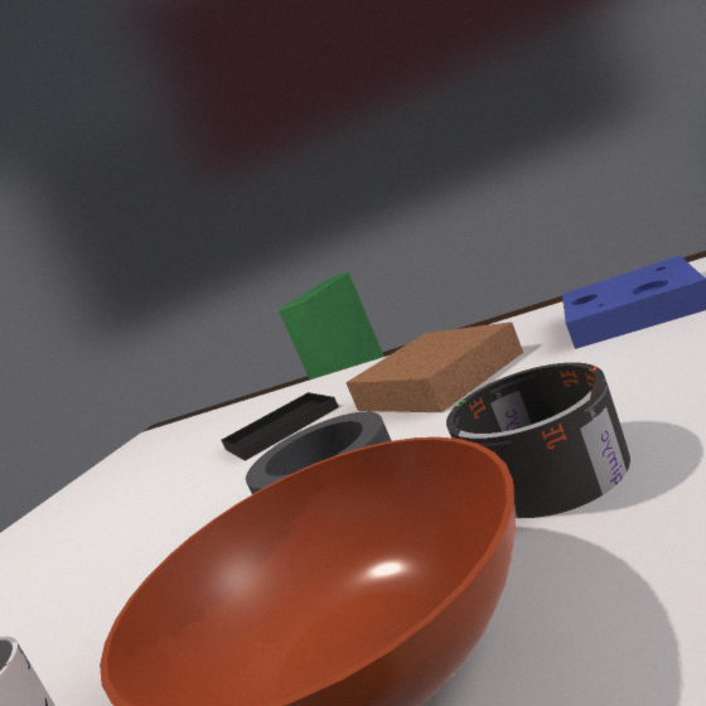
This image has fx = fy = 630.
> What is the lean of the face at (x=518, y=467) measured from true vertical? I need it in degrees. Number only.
1
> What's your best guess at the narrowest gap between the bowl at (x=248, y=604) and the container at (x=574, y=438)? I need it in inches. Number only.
0.8
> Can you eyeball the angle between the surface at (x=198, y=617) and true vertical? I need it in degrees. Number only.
36
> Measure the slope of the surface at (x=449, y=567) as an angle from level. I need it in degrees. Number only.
35
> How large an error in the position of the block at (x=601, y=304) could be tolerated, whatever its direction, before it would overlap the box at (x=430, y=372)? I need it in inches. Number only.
1.9
